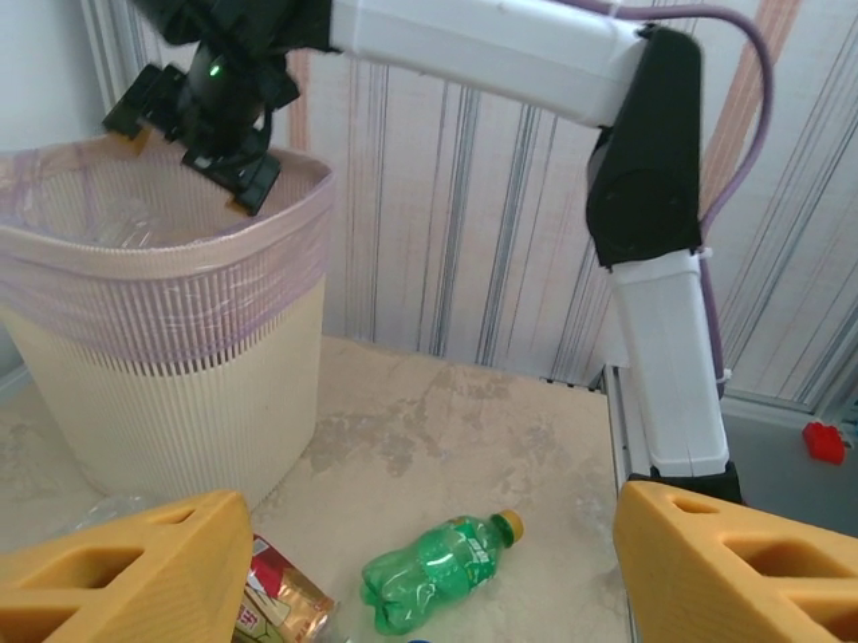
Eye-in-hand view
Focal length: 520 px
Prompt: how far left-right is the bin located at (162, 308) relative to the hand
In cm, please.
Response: 17.2 centimetres left

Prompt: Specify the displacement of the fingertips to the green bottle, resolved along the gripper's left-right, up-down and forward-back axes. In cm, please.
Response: 1.3 centimetres left, 29.2 centimetres down, 20.5 centimetres forward

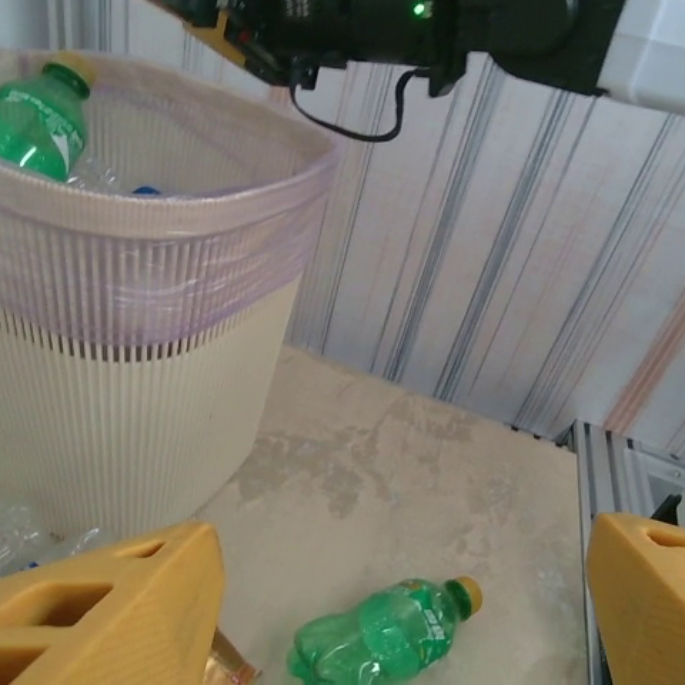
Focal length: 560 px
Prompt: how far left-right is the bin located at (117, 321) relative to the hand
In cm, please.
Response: 14.9 centimetres left

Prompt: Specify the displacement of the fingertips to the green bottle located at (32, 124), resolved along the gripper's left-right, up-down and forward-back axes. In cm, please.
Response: 24.5 centimetres left, 3.9 centimetres up, 32.0 centimetres forward

